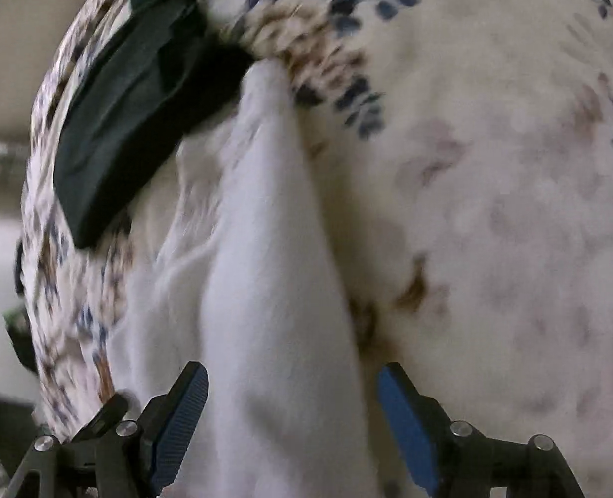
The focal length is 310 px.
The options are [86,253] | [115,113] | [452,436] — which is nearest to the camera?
[452,436]

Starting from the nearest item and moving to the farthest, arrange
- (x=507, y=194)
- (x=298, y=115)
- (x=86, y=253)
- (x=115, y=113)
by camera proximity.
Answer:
1. (x=507, y=194)
2. (x=298, y=115)
3. (x=115, y=113)
4. (x=86, y=253)

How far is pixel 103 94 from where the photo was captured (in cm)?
30.4

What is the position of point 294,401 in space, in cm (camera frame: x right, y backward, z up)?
(-0.6, -14.2, -7.7)

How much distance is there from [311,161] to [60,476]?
0.197 m

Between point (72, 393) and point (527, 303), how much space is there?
2.322 ft

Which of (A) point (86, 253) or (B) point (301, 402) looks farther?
(A) point (86, 253)

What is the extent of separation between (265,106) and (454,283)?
6.30 inches

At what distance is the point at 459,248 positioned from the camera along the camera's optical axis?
14.3 cm

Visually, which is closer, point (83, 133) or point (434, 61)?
point (434, 61)

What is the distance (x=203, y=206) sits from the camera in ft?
0.762

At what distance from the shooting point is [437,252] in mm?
149

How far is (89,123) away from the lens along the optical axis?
0.315 metres

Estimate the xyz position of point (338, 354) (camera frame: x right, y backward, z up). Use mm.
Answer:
(17, -151, -54)

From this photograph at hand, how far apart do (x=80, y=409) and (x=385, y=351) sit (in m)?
0.600

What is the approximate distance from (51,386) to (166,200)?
718mm

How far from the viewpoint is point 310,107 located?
0.190 meters

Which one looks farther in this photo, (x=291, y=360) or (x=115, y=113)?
(x=115, y=113)

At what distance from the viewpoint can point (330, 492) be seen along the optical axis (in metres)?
0.126

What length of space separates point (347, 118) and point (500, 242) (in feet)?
0.371

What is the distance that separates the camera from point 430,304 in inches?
5.87

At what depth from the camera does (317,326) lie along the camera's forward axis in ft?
0.504

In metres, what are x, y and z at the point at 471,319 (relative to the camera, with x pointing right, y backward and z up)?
(0.085, -0.137, -0.033)
